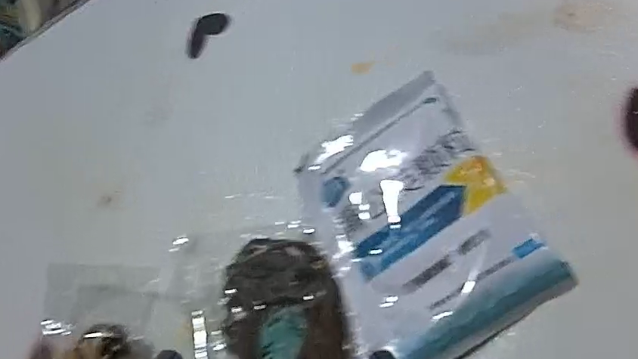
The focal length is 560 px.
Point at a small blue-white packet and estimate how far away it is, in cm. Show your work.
Location: (436, 253)
Edges: (342, 286), (498, 178)
Span in pixels = √((498 - 342)² + (286 - 178)²) = 190 px
Physical span ≈ 6.5 cm
Depth = focal length · physical span / span in pixels = 560 · 6.5 / 190 = 19.2 cm
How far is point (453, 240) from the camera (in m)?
0.18
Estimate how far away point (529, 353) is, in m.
0.16
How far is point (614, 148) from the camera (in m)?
0.17
